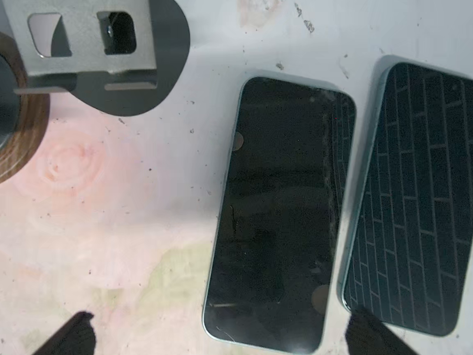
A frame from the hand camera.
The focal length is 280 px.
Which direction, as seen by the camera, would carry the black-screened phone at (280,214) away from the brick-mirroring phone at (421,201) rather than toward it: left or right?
left
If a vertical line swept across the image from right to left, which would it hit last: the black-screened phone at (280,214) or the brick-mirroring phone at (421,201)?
the black-screened phone
